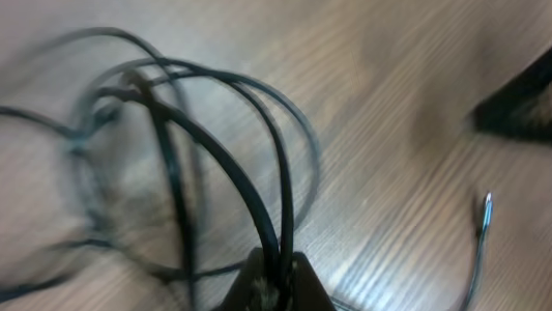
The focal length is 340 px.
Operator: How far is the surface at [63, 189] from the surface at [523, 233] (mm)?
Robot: 386 millimetres.
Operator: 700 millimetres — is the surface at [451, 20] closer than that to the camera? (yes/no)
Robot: Yes.
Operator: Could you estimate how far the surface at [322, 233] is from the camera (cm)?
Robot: 26.6 centimetres.
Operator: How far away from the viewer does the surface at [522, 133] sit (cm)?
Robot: 18.2 centimetres.
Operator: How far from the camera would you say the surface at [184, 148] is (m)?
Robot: 0.244 metres.
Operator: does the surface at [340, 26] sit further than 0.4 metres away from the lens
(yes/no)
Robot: No.
